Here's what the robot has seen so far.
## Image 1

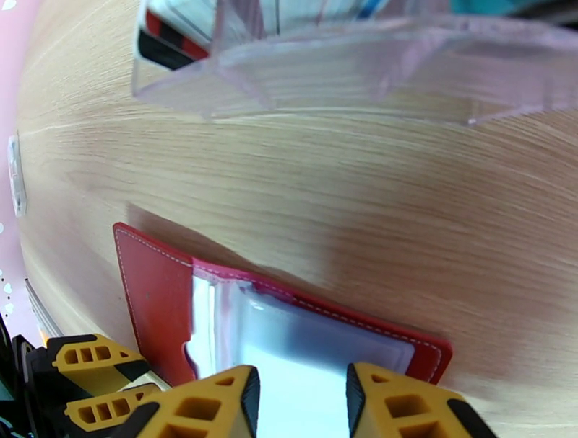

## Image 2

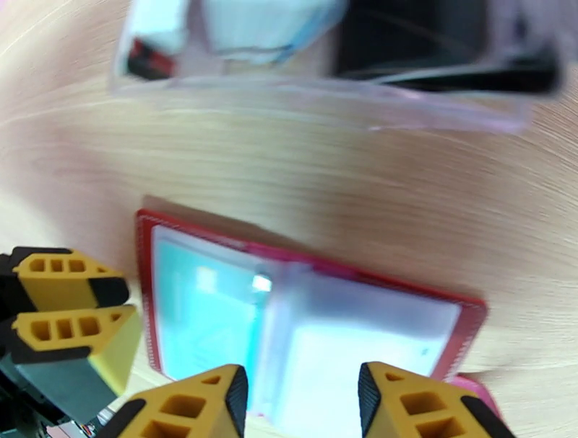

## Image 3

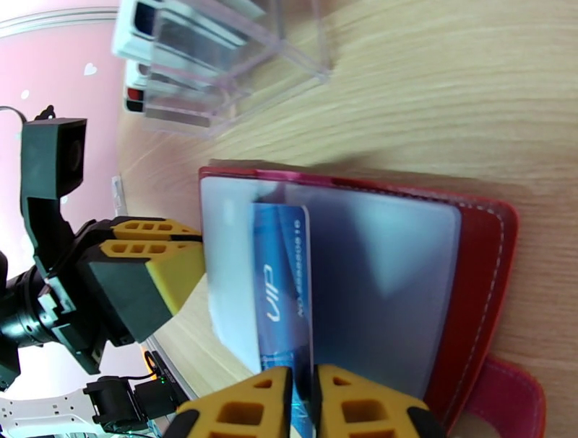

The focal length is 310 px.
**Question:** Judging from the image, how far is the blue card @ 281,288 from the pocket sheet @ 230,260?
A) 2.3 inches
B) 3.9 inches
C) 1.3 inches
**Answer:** A

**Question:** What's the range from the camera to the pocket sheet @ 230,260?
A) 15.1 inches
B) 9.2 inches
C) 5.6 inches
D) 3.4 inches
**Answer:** C

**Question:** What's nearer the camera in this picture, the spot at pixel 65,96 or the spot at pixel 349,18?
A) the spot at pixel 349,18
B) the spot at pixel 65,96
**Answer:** A

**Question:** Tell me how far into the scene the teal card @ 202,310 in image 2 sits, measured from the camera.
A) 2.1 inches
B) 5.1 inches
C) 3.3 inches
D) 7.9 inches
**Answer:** B

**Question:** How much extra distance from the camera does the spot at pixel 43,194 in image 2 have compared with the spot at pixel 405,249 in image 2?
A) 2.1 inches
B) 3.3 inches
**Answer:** A

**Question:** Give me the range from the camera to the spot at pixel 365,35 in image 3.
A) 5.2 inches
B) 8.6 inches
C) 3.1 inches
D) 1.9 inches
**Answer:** C

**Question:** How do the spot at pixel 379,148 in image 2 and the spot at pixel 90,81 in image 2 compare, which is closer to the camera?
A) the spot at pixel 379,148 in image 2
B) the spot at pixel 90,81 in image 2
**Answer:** A

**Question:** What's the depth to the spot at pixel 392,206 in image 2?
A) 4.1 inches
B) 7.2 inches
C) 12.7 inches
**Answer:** A

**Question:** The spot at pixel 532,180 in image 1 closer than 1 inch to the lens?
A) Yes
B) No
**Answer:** B

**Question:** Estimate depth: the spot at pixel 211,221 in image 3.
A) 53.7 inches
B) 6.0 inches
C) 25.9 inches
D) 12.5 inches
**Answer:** B

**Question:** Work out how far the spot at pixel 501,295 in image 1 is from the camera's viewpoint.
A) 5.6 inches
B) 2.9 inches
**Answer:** B

